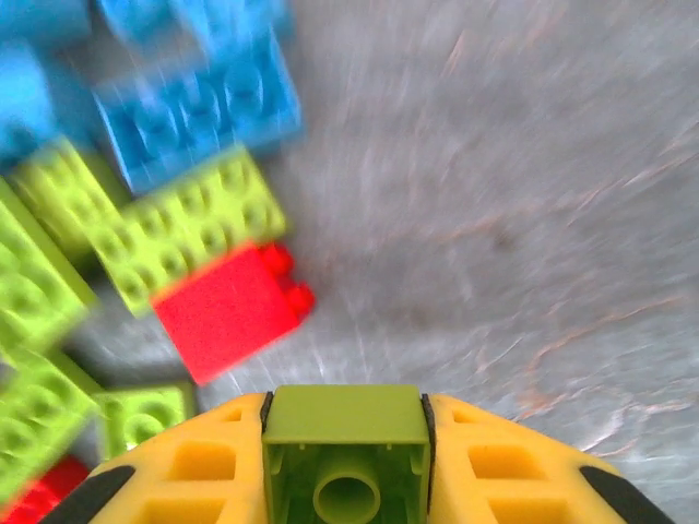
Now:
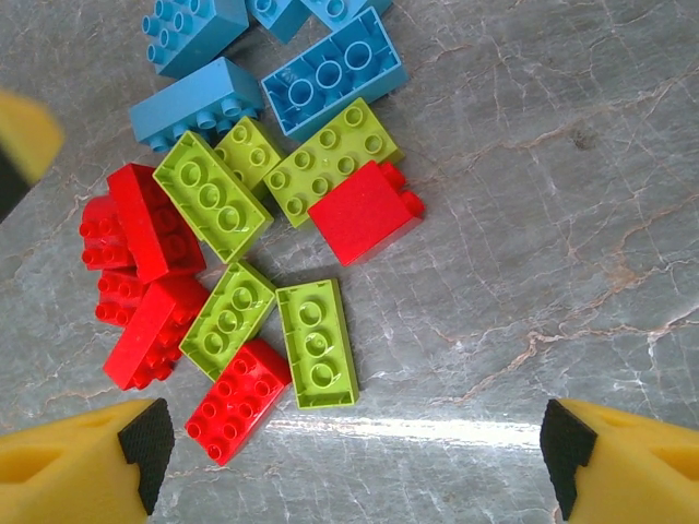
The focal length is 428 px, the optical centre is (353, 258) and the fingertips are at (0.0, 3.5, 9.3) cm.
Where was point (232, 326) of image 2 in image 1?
[23, 446]
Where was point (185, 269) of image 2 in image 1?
out of view
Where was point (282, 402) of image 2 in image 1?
out of view
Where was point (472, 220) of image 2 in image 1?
[373, 320]
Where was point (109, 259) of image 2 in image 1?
out of view
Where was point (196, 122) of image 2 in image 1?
out of view
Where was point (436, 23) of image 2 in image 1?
[349, 68]
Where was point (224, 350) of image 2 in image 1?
[9, 479]
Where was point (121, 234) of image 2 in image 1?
out of view
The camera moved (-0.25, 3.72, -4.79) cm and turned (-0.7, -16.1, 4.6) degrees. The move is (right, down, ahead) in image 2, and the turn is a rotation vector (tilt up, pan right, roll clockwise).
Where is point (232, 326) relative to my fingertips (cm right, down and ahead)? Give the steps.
Match in image 1: (23, 446)
Lens distortion: small
Corrected for the turn = (23, 446) rotated by (0.7, 16.1, -4.6) degrees = (198, 431)
Disparity in y = 431 − 326 = 105 px
Pixels from centre = 431 − 258 = 173 px
Depth = (focal length × move down − pixels from centre × move ahead) / disparity = (428 × 3.72 − 173 × (-4.79)) / 105 = (1592.16 − (-828.67)) / 105 = 2420.83 / 105 = 23.1 cm
Right of the camera = (x − centre x) × depth / focal length = (232 − 353) × 23.1 / 428 = -6.5 cm
Down from the camera = (y − centre y) × depth / focal length = (326 − 258) × 23.1 / 428 = 3.7 cm
From the fingertips = (right, down, depth) − fingertips = (-6.5, 3.7, 23.1) − (0.0, 3.5, 9.3) = (-6.5, 0.2, 13.8) cm
Would the fingertips close on that exact spot? no
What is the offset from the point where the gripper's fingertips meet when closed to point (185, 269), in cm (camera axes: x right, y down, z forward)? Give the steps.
Match in image 1: out of view, so can't triangulate
Depth ≈ 23.2 cm
Right of the camera = (x − centre x) × depth / focal length = (185 − 353) × 23.2 / 428 = -9.1 cm
Down from the camera = (y − centre y) × depth / focal length = (269 − 258) × 23.2 / 428 = 0.6 cm
From the fingertips = (right, down, depth) − fingertips = (-9.1, 0.6, 23.2) − (0.0, 3.5, 9.3) = (-9.1, -2.9, 13.9) cm
Would the fingertips close on that exact spot? no
